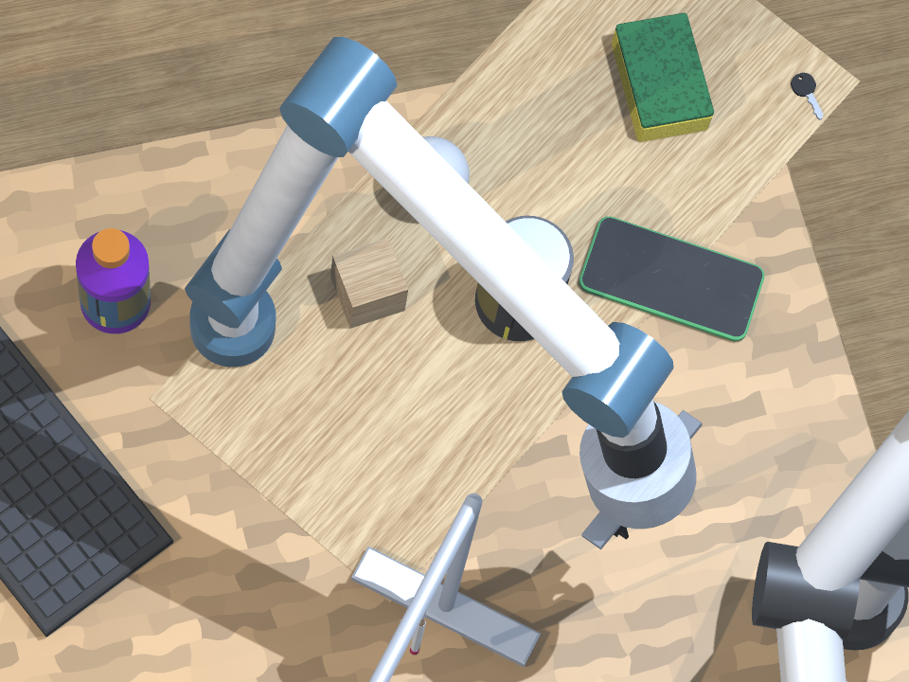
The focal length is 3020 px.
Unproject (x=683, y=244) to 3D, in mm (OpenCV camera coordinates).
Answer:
(199, -83, 2621)

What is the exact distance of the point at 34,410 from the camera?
252.0 centimetres

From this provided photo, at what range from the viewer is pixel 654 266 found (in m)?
2.612

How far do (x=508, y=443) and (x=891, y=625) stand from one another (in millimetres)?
353

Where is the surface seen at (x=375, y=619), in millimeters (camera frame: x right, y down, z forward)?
(-65, 229, 2493)

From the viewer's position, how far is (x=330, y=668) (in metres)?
2.476

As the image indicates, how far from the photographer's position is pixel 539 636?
248.7cm

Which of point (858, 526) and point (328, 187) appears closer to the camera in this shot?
point (858, 526)

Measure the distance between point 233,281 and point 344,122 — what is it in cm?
42.5

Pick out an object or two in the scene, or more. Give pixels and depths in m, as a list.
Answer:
- phone (671, 278): 2.609 m
- pencil (418, 637): 2.334 m

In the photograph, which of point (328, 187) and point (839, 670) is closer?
point (839, 670)

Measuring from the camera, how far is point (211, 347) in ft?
8.299

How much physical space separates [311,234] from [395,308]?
10.3 cm

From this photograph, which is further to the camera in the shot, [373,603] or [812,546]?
[373,603]

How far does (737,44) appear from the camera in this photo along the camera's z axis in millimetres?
2702

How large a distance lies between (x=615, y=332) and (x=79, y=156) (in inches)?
27.34

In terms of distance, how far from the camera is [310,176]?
2.132 metres

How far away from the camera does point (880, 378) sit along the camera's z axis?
3.532 m
